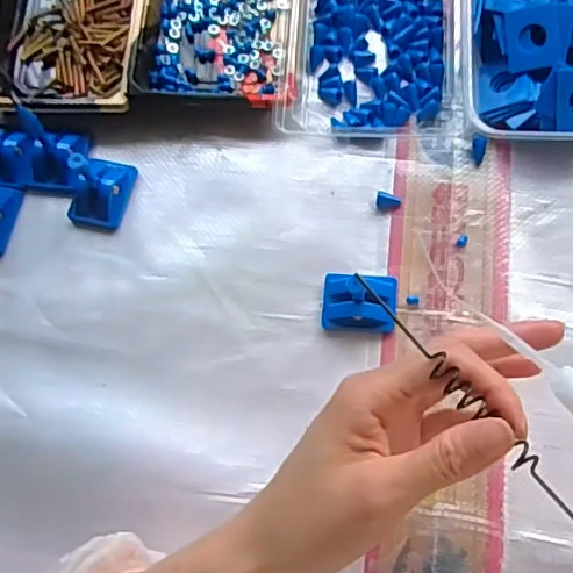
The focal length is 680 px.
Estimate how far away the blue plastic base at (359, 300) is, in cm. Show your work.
Endpoints: (321, 305), (397, 305)
Physical size ≈ 4.5 cm
Size in pixels = 397 − 321 = 76 px
Depth = focal length × physical size / size in pixels = 680 × 4.5 / 76 = 40.3 cm
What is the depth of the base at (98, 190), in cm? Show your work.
Endpoints: (111, 161), (93, 230)
Physical size ≈ 4.4 cm
Size in pixels = √((111 − 93)² + (230 − 161)²) = 71 px
Depth = focal length × physical size / size in pixels = 680 × 4.4 / 71 = 42.1 cm
